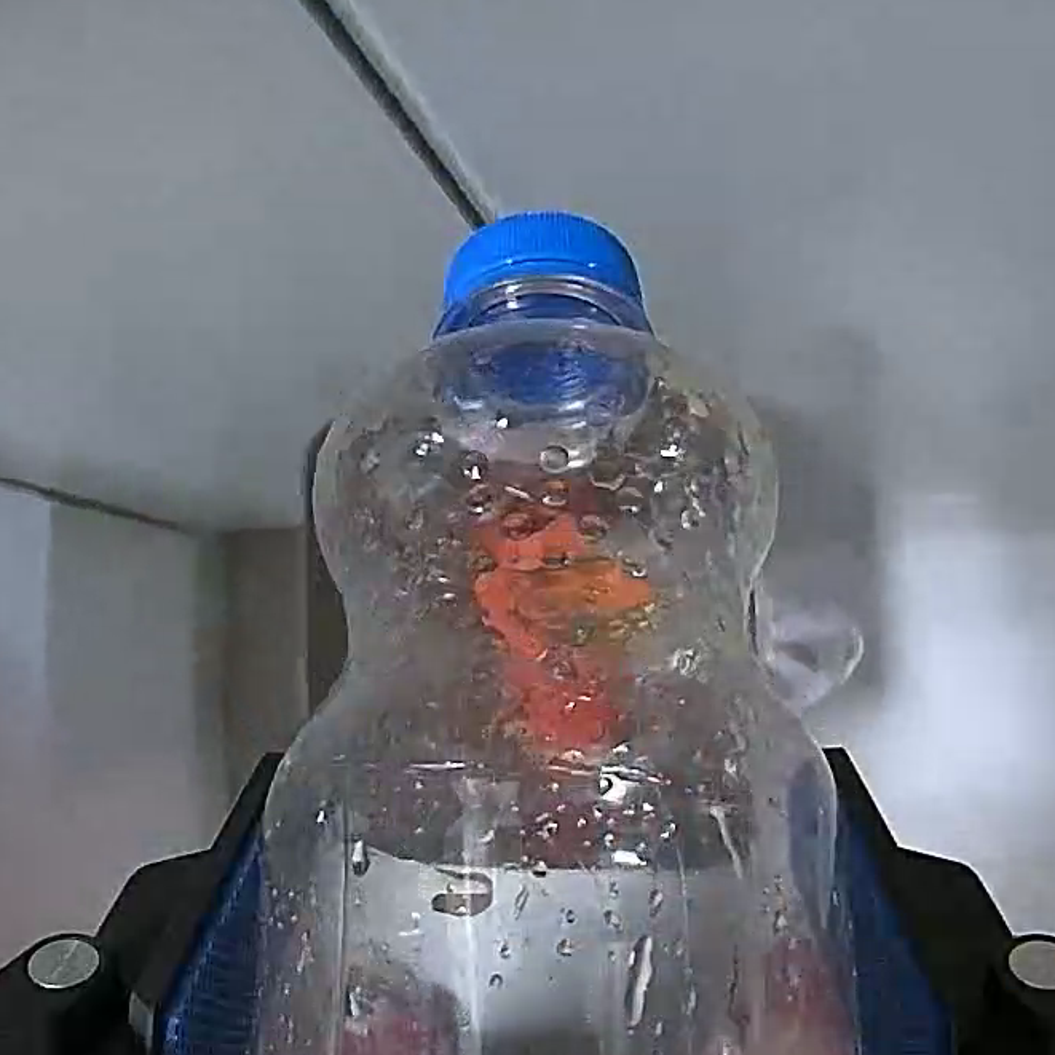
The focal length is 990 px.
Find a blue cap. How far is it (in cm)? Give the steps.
Pixel: (541, 254)
Endpoints: (449, 263), (629, 256)
Size in the image = sqrt((629 - 449)**2 + (263 - 256)**2) = 180 px
Actual size ~ 2.5 cm
Distance from the camera = focal length * actual size / size in the image = 990 * 2.5 / 180 = 13.8 cm
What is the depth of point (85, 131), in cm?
18.1
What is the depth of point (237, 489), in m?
0.594
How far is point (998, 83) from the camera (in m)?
0.165
